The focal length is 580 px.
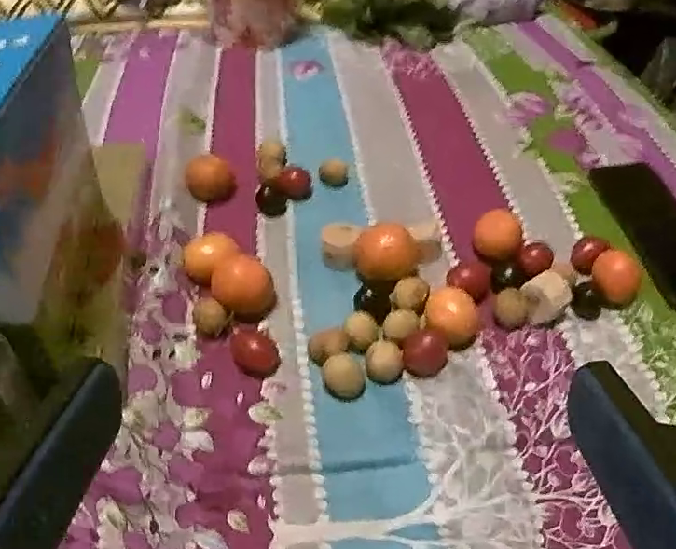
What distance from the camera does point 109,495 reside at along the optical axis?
303mm

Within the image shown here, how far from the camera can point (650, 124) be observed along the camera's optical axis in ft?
1.806

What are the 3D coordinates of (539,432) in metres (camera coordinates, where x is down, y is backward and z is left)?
(0.101, -0.336, -0.125)

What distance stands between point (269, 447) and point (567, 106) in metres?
0.468

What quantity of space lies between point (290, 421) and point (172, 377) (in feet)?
0.267

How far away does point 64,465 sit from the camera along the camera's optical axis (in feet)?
0.294

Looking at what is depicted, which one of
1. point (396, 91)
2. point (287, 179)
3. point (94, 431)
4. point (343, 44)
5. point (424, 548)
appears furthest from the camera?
point (343, 44)

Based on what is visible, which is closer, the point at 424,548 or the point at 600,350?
the point at 424,548

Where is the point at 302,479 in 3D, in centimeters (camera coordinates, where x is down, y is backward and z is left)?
(12.0, -32.0, 2.1)

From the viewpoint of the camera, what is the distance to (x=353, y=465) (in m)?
0.325

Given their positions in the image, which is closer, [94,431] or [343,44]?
[94,431]

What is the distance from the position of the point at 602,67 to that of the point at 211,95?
1.590 ft

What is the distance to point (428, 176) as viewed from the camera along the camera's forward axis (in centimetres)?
49.8

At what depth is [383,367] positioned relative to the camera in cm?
35.9

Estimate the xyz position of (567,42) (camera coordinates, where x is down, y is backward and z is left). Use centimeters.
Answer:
(-31.1, -69.4, -31.5)

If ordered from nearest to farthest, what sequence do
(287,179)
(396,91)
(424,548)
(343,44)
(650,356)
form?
(424,548) → (650,356) → (287,179) → (396,91) → (343,44)

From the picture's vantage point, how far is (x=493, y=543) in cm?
28.4

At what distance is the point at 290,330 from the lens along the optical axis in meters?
0.389

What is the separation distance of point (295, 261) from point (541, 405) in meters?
0.208

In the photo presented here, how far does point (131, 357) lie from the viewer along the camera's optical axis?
35.2 cm

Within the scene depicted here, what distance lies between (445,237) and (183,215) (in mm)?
210

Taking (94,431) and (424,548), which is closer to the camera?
(94,431)

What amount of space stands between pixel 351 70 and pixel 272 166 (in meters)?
0.208
